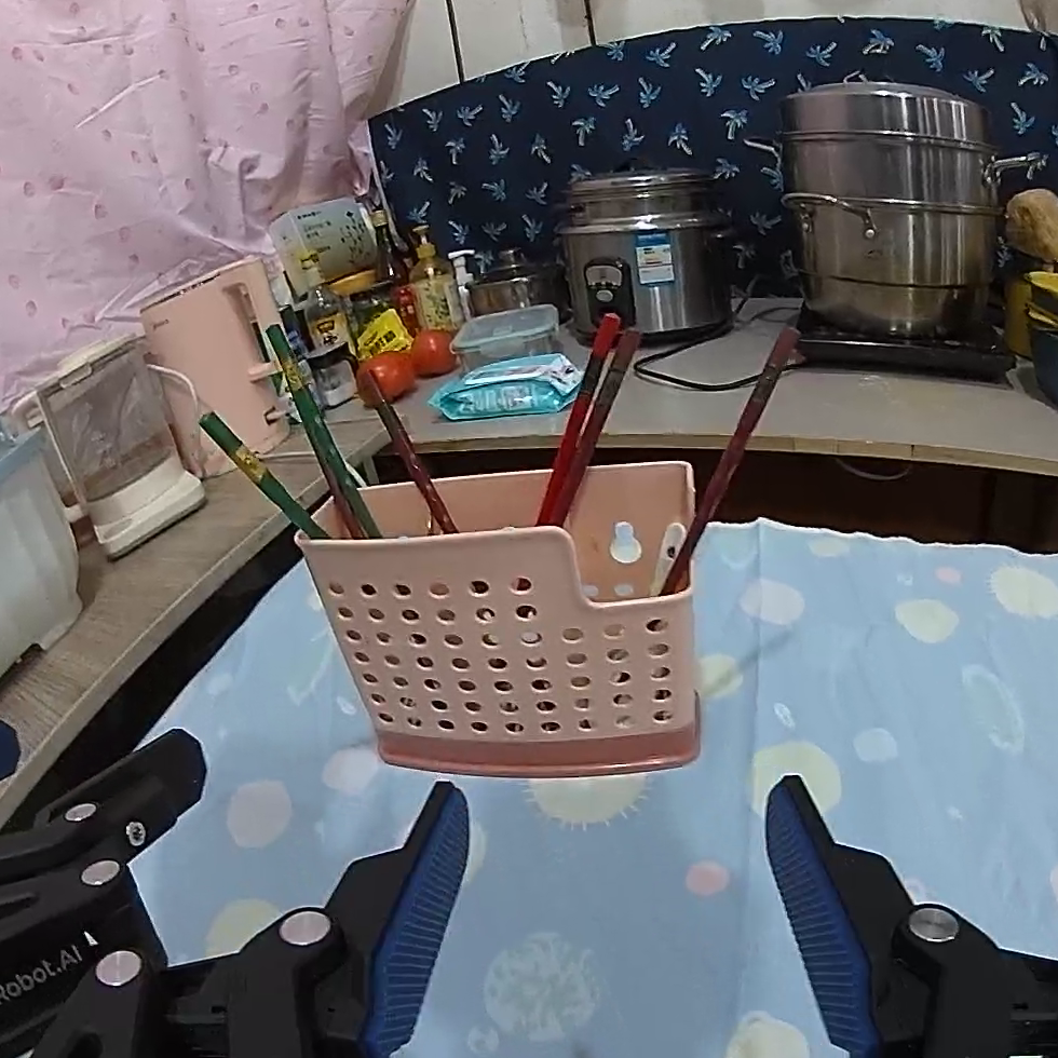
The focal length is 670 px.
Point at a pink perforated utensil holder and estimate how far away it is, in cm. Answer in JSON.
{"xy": [502, 648], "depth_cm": 30.8}
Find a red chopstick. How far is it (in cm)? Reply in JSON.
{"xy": [789, 336], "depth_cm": 27.9}
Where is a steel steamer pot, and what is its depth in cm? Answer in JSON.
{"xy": [892, 171], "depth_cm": 57.7}
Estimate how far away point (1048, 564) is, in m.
0.451
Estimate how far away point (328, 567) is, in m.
0.293
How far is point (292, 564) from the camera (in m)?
0.618
